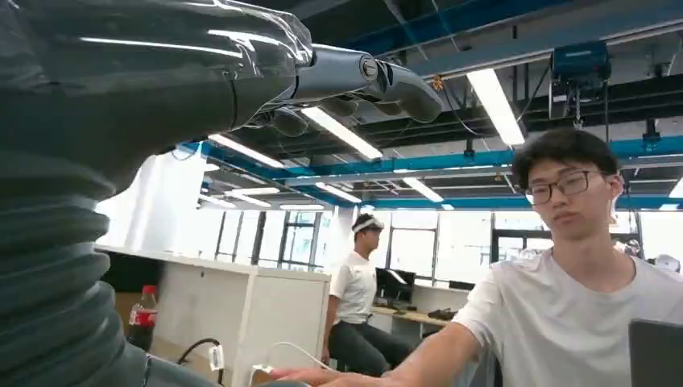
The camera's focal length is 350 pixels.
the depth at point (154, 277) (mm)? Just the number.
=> 1088
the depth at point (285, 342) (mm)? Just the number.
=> 619
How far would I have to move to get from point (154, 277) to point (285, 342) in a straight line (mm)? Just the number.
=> 688
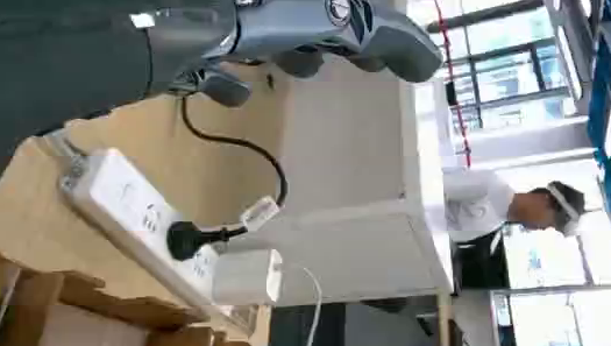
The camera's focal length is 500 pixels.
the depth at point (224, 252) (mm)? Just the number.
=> 567
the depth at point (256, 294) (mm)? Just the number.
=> 521
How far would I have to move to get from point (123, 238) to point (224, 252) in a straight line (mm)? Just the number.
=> 134
